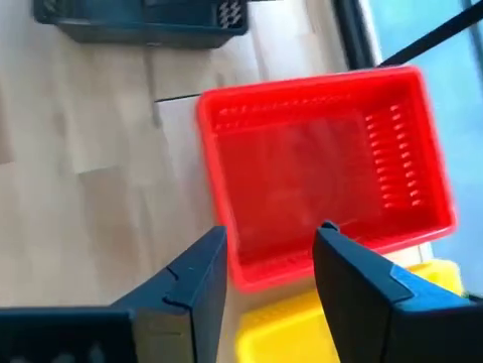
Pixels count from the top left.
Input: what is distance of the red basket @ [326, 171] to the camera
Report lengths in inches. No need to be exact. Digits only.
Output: 11
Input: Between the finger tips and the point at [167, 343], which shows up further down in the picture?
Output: the point at [167, 343]
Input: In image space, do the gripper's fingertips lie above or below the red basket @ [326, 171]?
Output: below
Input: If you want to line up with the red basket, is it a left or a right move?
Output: right
